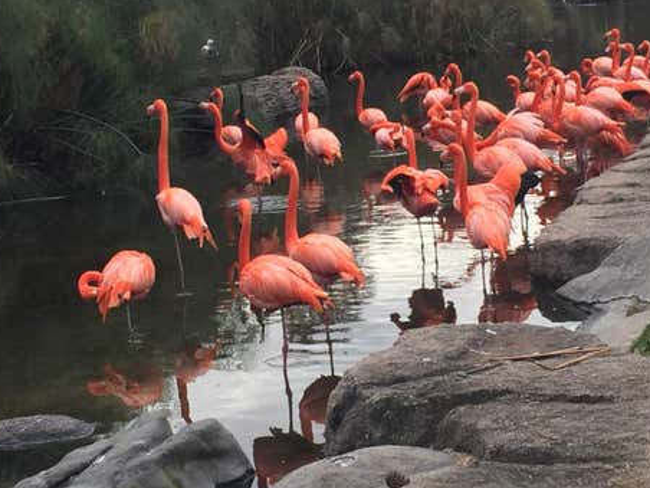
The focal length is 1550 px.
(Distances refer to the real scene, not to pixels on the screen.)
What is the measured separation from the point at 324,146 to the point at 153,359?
6.40 metres

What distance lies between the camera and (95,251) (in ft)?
42.2

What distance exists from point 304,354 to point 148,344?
43.2 inches

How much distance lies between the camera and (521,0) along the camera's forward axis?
2764 cm

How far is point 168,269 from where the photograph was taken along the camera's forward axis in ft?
38.9

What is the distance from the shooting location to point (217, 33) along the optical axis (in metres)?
19.6

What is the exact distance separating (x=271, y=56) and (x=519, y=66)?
421cm

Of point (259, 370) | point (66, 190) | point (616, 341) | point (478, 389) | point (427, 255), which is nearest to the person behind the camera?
point (478, 389)

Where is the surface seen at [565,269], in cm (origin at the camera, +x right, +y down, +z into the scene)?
(155, 17, 998)

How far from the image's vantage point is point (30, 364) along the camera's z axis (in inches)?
373

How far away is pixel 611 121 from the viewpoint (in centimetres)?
1464

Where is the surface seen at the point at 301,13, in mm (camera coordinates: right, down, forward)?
(-388, -3757, 25266)

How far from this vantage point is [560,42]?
28869 mm

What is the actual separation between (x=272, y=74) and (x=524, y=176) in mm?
10993

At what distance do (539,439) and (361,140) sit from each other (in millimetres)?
13701

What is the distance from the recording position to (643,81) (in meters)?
16.9

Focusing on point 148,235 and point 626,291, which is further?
point 148,235

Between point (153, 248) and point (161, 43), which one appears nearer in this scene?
point (153, 248)

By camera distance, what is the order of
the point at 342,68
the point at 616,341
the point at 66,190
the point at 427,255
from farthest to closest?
1. the point at 342,68
2. the point at 66,190
3. the point at 427,255
4. the point at 616,341

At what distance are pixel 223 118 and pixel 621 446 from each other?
1389 cm

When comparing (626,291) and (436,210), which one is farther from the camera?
(436,210)

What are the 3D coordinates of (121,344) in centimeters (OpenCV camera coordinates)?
(-127, 63, 968)

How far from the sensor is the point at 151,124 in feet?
55.5
